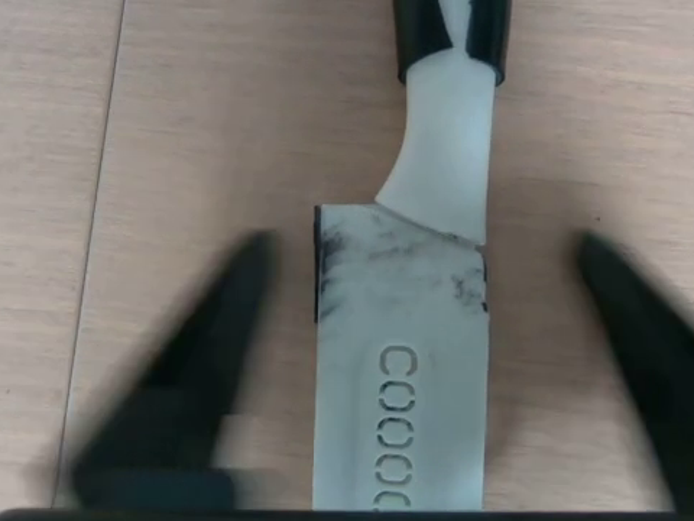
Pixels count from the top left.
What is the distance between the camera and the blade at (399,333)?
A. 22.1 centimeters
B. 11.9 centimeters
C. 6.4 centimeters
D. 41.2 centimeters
B

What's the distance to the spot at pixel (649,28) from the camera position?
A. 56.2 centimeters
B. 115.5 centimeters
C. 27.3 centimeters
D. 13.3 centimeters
D

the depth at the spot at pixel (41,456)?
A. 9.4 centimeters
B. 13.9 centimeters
B

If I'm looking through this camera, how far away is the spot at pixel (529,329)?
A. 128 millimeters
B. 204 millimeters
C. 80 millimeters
A

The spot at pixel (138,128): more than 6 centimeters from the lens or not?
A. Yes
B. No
A

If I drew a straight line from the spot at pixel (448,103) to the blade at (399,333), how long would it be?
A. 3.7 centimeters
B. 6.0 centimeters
B

